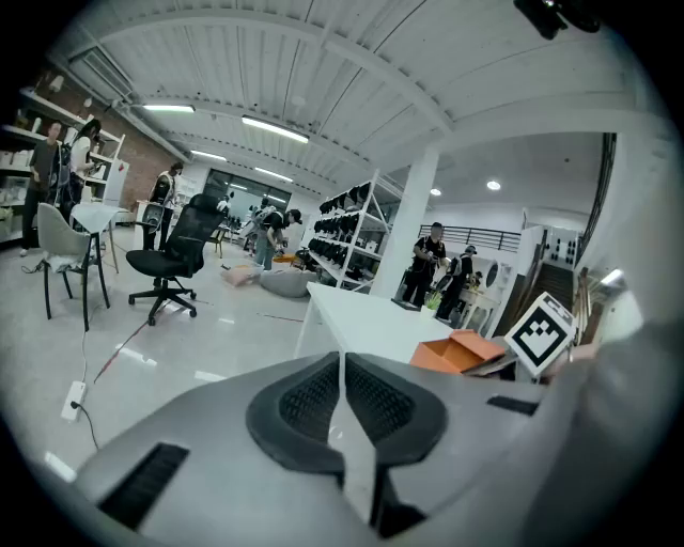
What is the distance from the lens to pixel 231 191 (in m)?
4.572

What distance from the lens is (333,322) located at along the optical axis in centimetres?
38.6

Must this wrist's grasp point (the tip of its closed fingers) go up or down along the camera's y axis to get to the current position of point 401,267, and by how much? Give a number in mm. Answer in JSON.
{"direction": "up", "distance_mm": 127}

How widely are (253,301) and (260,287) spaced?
52.2 cm

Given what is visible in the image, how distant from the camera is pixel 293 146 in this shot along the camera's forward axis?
318.4 cm

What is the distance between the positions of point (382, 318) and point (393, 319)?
0.053m

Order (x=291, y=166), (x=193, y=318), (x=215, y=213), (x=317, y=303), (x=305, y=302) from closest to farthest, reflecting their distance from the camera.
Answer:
(x=317, y=303) → (x=193, y=318) → (x=215, y=213) → (x=305, y=302) → (x=291, y=166)

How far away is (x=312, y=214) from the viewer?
5.125 m

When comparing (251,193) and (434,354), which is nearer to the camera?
(434,354)

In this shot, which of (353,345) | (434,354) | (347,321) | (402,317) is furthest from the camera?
(402,317)

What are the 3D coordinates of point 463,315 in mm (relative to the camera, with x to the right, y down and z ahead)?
(2949, 1021, 3287)

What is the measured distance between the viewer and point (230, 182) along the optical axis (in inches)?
176.04

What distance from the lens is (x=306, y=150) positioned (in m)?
3.227

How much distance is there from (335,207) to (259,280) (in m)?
1.855

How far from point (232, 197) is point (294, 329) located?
5.364 m

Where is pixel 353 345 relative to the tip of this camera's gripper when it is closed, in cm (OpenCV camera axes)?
(1.7, 9.1, 19.7)

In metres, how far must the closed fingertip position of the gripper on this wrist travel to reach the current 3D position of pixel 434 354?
0.210

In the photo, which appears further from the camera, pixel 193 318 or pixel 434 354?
pixel 193 318

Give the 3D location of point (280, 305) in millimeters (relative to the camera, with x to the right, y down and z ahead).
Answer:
(-816, 428, 2089)

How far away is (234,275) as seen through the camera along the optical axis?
2021mm

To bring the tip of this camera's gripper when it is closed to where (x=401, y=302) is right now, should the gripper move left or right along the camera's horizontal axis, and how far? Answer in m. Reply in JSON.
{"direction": "right", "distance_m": 0.299}

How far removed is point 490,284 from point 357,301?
3769 millimetres

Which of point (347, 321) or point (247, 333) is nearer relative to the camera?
point (347, 321)

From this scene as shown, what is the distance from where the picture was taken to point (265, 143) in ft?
10.497

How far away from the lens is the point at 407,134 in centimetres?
189.1

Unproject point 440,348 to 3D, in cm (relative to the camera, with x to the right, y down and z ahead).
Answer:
(22.7, 17.2, 31.3)

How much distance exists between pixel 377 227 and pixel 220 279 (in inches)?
98.31
